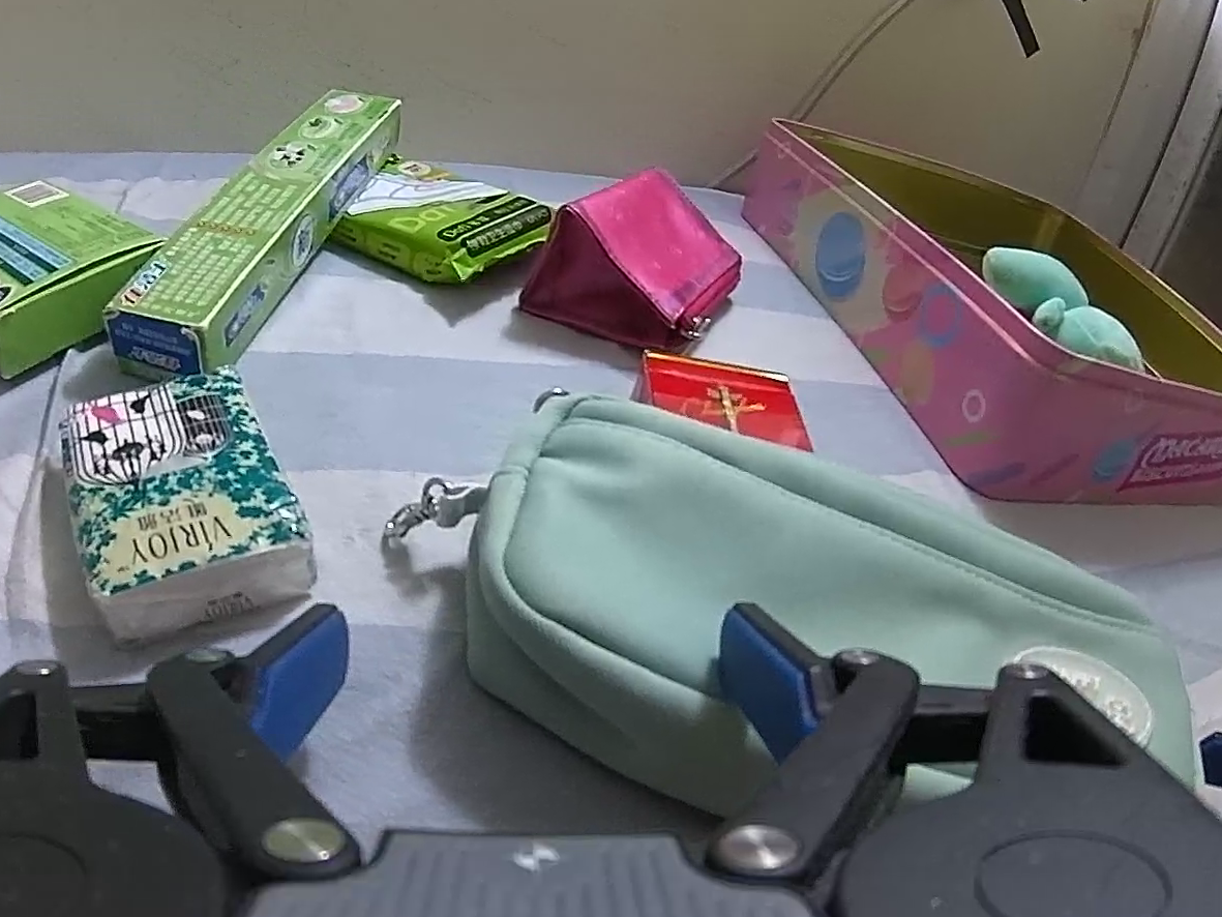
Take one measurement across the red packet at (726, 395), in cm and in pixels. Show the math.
True span ≈ 5.7 cm
Endpoints: (640, 373), (800, 414)
Span in the image = √((800 − 640)² + (414 − 373)²) = 165 px
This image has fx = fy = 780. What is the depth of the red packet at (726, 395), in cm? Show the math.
Depth = focal length × true span ÷ span in the image = 780 × 5.7 ÷ 165 = 26.9 cm
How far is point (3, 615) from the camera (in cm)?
16.2
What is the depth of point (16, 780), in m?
0.061
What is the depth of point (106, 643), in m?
0.165
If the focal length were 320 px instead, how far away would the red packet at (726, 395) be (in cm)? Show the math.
Depth = focal length × true span ÷ span in the image = 320 × 5.7 ÷ 165 = 11.1 cm
